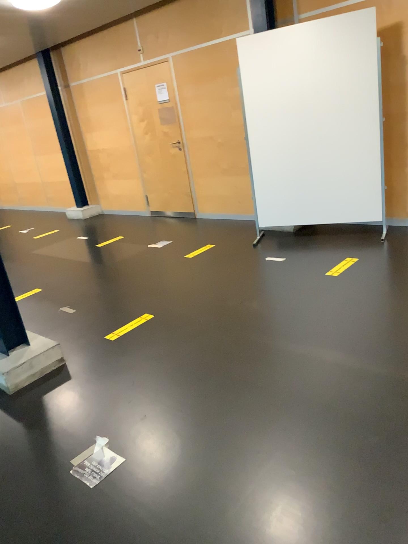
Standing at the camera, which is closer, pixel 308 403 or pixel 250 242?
pixel 308 403

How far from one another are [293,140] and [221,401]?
2867 mm

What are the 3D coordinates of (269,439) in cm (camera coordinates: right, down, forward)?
(29, 75, 196)

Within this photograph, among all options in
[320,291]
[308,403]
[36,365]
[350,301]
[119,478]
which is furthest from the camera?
[320,291]

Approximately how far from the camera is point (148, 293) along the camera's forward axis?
12.6 feet

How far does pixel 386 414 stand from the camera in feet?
6.50

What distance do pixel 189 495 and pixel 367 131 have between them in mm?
3435

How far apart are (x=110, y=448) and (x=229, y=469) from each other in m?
0.58

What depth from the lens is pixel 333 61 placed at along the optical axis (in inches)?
154

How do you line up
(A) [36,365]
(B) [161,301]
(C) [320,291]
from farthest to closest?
(B) [161,301]
(C) [320,291]
(A) [36,365]

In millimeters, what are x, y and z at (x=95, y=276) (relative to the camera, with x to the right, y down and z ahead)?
(-1072, 102, 4500)

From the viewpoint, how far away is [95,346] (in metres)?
3.09

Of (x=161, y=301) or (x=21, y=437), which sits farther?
(x=161, y=301)

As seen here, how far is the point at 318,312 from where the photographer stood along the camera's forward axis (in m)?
3.02

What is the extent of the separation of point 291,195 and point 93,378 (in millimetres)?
2753

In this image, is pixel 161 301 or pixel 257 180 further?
pixel 257 180

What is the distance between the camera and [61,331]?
3.39m

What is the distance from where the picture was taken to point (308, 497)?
1.65 metres

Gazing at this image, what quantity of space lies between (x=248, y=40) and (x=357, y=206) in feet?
6.00

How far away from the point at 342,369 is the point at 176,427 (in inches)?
35.7

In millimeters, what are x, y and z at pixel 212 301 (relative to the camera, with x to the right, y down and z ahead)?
(73, 275, 3471)

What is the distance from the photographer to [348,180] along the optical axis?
4.24 meters

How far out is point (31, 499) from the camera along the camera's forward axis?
186 cm
